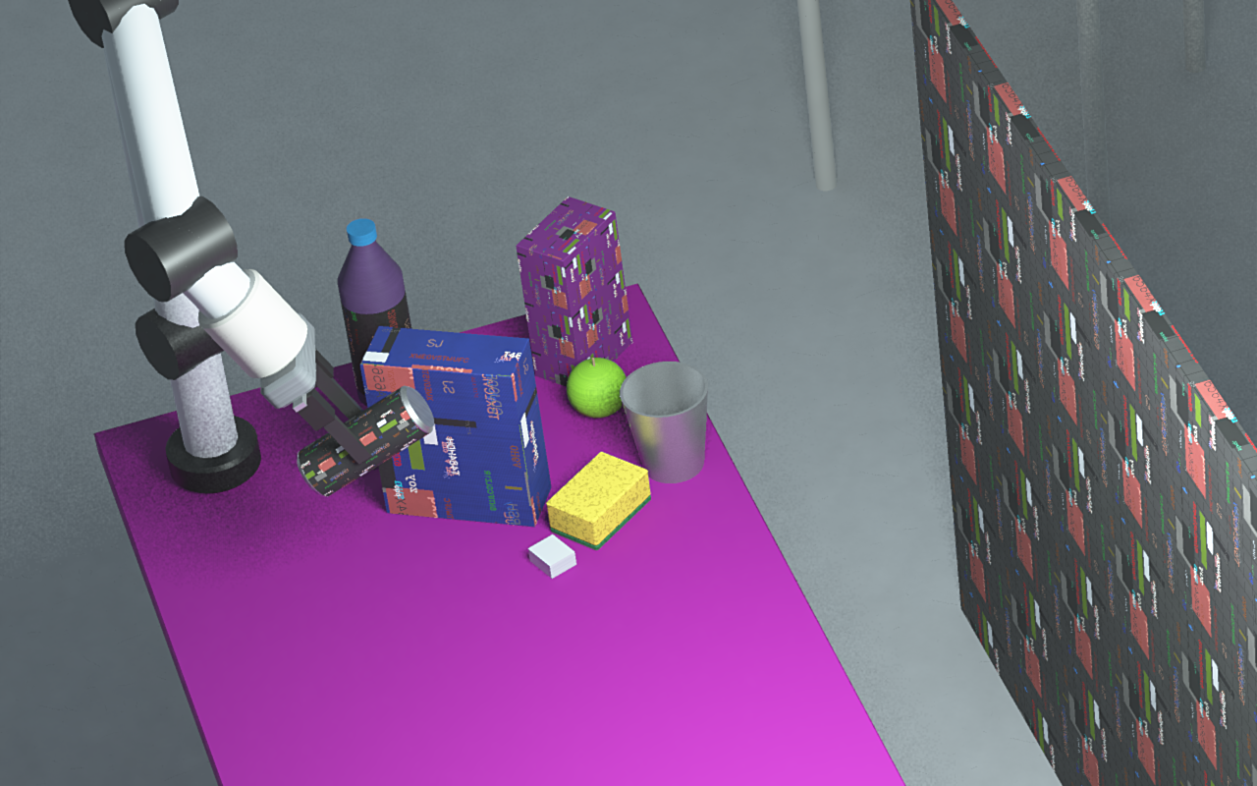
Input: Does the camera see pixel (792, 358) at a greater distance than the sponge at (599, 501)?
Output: Yes
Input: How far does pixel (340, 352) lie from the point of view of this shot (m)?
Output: 6.08
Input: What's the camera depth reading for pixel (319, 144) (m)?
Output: 6.44
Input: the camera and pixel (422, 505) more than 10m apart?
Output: No
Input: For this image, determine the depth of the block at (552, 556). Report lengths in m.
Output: 4.77
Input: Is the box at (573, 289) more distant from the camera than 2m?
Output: Yes
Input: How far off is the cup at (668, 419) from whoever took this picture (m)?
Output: 4.79
